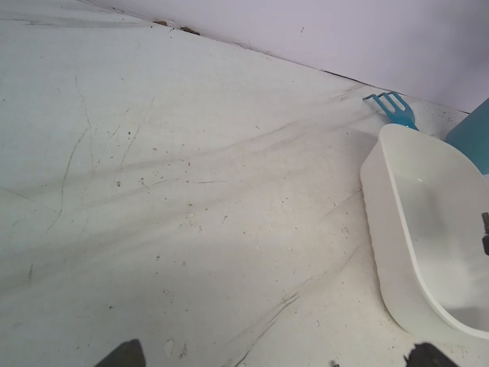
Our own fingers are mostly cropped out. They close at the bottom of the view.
1. Would you say the white storage box at column 451, row 291 is less than 20 cm from the gripper's fingertips? True or false?
false
